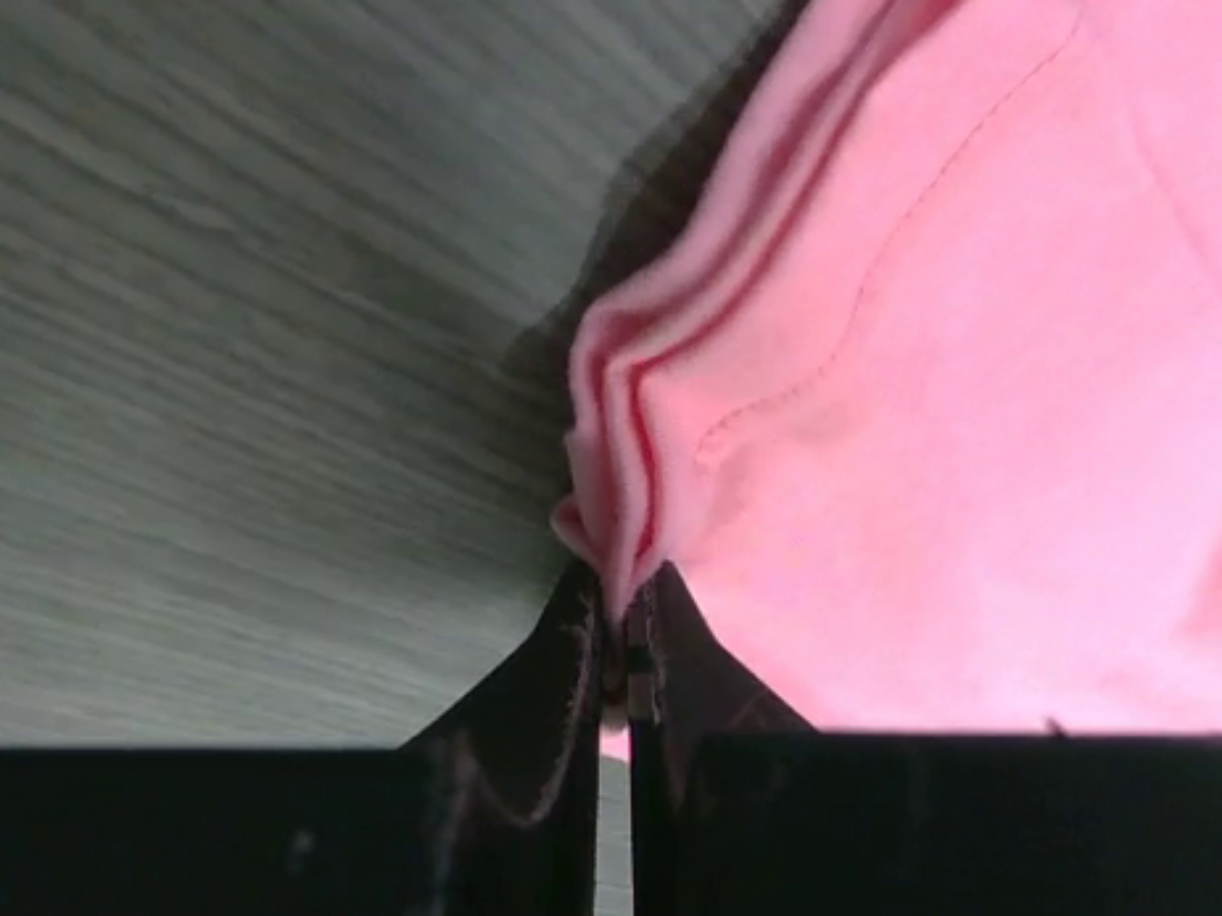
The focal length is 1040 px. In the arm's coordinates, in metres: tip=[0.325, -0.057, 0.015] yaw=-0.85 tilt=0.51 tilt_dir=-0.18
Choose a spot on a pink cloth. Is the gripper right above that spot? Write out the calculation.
Pink cloth: pixel (1046, 381)
Where the gripper would land: (617, 564)
Offset right in the image ≈ 0.075 m
Offset up in the image ≈ 0.015 m
Image right, in the arm's axes = (cos(yaw), sin(yaw)) = (cos(-0.85), sin(-0.85)) = (0.660, -0.751)
Image up, in the arm's axes = (-sin(yaw), cos(yaw)) = (0.751, 0.660)
Move = offset right × image right + offset up × image up = 0.075 × (0.660, -0.751) + 0.015 × (0.751, 0.660) = (0.061, -0.046) m
Target = tip + move = (0.325, -0.057) + (0.061, -0.046) = (0.386, -0.103) m
Length of the move = √(0.061² + (-0.046)²) = 0.076 m
Lined up (within 0.02 m)? 0.076 ≥ 0.02, so no
